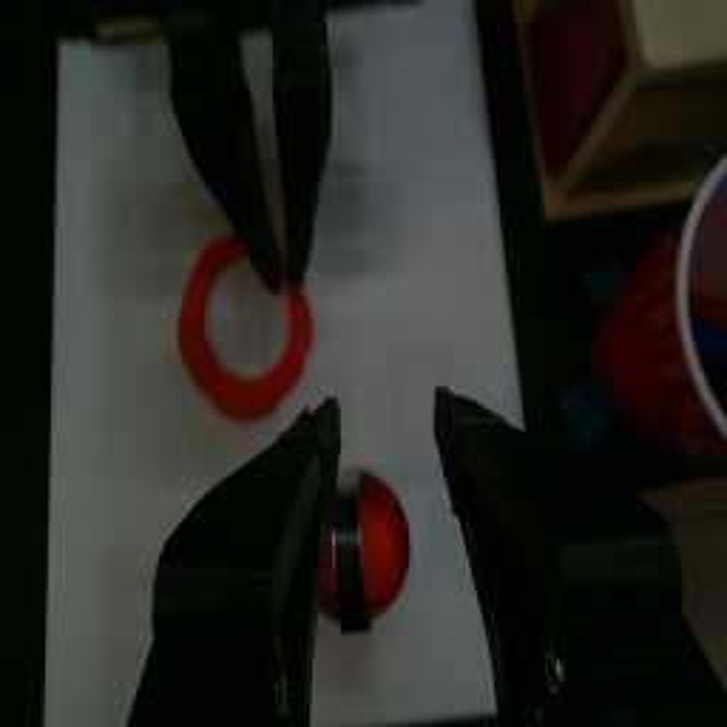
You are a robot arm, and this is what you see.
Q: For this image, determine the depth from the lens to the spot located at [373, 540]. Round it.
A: I'd estimate 8 inches.
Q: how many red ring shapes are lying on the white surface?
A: just one
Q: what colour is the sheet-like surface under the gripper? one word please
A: white
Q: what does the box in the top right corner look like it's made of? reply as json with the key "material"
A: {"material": "wood"}
